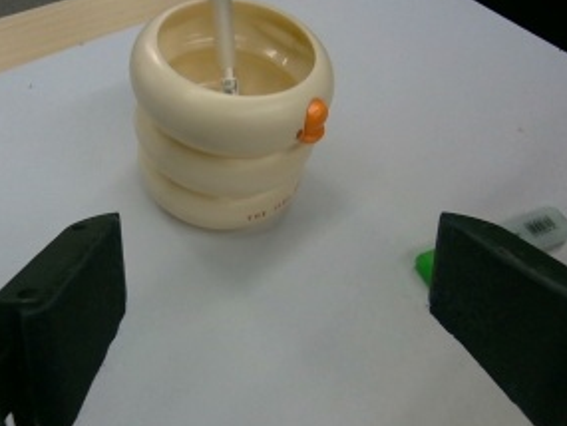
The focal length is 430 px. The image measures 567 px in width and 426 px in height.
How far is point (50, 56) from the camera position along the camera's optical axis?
1.045 feet

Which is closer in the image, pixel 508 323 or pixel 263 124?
pixel 508 323

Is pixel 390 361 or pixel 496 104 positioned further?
pixel 496 104

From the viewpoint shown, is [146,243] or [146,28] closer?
[146,28]

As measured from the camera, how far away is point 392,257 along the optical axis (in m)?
0.277

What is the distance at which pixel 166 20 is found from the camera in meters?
0.209

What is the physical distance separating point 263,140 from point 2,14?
64.74 inches

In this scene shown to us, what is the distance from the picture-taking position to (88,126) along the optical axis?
0.939 feet

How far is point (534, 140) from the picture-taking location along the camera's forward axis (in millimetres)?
372

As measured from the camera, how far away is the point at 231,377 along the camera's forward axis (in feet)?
0.703

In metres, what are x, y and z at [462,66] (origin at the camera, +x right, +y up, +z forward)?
(0.165, 0.136, 0.416)

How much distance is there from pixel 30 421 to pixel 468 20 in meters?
0.522

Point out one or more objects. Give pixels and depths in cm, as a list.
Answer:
- holder [231,138]: 19.1 cm

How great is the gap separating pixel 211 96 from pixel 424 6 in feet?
1.239

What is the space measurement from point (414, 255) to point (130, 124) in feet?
0.690

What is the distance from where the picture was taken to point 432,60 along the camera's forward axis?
413mm

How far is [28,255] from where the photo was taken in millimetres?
226

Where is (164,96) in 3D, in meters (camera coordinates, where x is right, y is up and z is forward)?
(-0.053, 0.052, 0.187)
